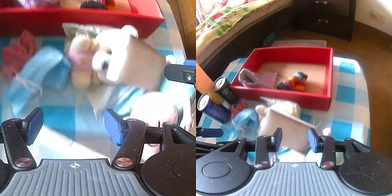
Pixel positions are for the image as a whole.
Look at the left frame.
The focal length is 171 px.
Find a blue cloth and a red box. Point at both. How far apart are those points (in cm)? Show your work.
Blue cloth: at (40, 73), depth ≈ 21.2 cm
Red box: at (75, 15), depth ≈ 23.3 cm
Difference across the image ≈ 9.3 cm
Depth difference = 23.3 − 21.2 = 2.1 cm
Total distance = √(difference across the image² + depth difference²) = √(9.3² + 2.1²) = 9.5 cm
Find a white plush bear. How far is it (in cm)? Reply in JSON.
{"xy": [105, 55], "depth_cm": 21.8}
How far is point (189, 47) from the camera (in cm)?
67.1
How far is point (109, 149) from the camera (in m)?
0.24
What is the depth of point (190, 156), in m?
0.05
